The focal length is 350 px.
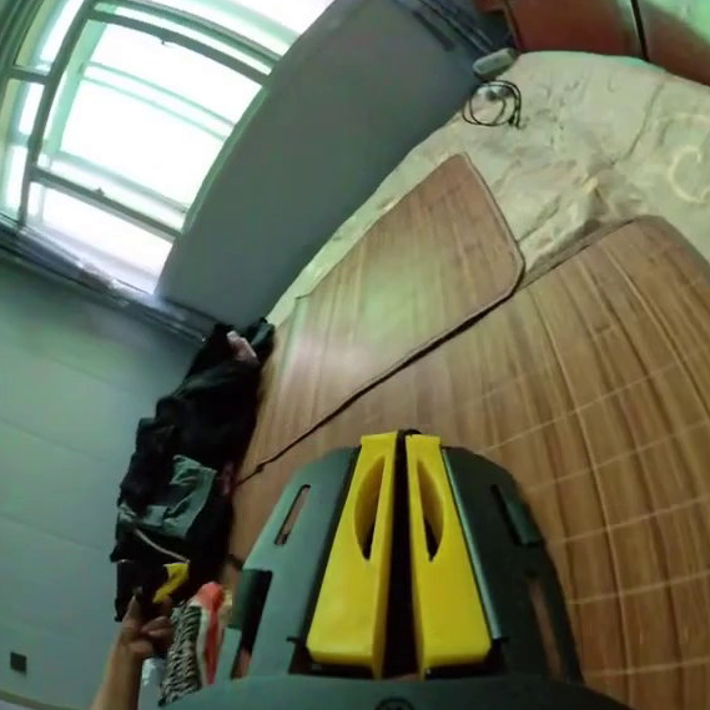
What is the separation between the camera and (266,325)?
5.989ft

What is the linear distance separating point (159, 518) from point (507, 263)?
145.0cm

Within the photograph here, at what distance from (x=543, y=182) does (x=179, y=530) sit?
60.10 inches

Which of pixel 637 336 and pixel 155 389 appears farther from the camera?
pixel 155 389

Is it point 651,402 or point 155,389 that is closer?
point 651,402

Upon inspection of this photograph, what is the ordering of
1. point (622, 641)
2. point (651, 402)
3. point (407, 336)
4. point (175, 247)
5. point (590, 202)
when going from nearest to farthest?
point (622, 641) → point (651, 402) → point (590, 202) → point (407, 336) → point (175, 247)

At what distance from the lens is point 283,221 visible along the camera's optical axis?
2589 mm

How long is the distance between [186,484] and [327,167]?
2.09m

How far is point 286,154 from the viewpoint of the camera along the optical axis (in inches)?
88.57

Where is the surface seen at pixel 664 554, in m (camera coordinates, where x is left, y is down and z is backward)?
(-0.296, 0.171, -0.204)

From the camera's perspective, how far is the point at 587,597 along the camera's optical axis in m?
0.24

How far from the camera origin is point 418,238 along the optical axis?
0.98 meters

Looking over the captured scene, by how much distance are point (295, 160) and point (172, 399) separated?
175.4cm

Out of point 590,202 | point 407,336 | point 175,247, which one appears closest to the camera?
point 590,202

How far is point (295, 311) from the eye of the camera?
164.5 cm

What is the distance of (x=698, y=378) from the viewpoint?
26.3 centimetres

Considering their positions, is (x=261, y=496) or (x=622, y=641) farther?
(x=261, y=496)

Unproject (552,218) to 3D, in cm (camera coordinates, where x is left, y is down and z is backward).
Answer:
(-35.4, -27.9, -58.3)

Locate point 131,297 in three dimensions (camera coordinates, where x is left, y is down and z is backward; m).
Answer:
(2.093, -0.646, -3.012)

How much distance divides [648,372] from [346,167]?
93.04 inches

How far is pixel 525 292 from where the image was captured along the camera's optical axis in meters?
0.55

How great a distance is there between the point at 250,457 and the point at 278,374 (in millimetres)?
341

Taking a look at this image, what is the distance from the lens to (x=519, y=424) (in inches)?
16.93
